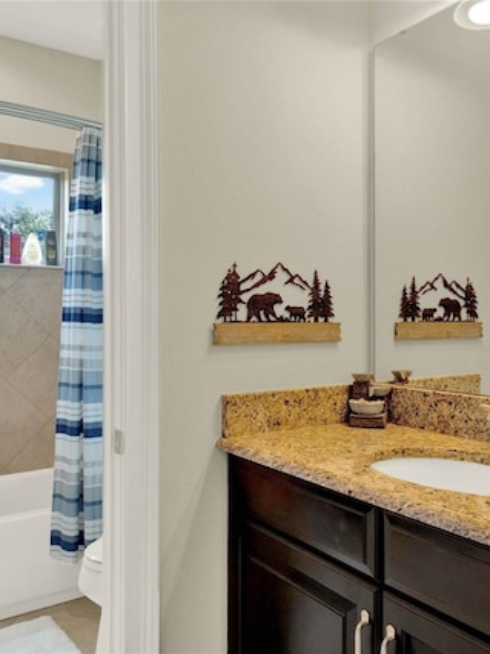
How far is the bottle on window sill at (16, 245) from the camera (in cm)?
304.5
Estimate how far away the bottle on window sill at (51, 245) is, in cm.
316.6
